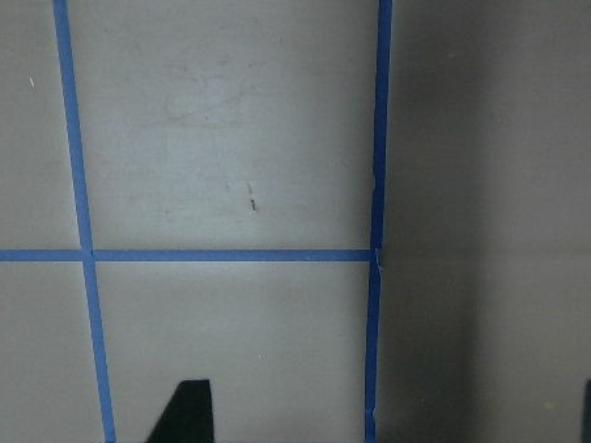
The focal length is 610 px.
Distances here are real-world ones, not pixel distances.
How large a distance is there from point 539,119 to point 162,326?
0.36m

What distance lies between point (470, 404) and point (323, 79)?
1.075 feet

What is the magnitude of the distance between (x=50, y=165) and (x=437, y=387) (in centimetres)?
38.5

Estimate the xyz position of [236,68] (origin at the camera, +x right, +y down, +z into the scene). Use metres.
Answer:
(-0.045, -0.117, 0.468)

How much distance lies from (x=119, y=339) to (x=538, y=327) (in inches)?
14.58

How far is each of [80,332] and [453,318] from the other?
32.7 cm

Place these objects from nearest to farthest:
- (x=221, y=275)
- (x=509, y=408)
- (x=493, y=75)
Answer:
(x=493, y=75) → (x=221, y=275) → (x=509, y=408)

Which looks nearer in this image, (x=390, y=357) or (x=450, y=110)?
(x=450, y=110)

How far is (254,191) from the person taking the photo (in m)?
0.50

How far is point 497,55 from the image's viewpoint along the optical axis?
45.6cm

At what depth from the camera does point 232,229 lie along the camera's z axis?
20.25 inches

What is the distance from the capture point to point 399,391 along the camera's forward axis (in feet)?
1.84

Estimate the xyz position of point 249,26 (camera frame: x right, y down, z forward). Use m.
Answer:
(-0.035, -0.146, 0.457)

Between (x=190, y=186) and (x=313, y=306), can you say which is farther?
(x=313, y=306)

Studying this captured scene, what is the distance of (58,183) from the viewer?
0.51 meters

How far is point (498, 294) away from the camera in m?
0.52

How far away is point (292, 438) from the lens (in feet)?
1.92

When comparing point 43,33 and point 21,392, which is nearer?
point 43,33

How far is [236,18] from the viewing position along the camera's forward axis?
17.93 inches

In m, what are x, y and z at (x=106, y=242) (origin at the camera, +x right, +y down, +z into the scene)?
(-0.157, 0.017, 0.523)

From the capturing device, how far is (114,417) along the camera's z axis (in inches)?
23.00

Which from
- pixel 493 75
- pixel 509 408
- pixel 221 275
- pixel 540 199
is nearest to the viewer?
pixel 493 75
